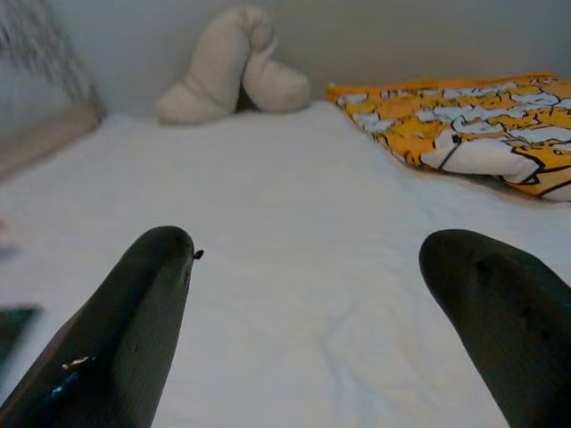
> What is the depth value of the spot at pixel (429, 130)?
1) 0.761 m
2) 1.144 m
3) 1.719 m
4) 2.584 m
1)
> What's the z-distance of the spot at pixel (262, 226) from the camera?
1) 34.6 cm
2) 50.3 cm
2)
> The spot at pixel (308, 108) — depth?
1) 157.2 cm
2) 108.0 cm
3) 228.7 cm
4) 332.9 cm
2)
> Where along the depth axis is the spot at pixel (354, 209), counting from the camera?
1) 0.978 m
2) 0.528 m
2)
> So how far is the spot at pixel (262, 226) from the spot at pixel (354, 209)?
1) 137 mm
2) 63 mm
1)
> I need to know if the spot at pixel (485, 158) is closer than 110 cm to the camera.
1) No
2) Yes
2)
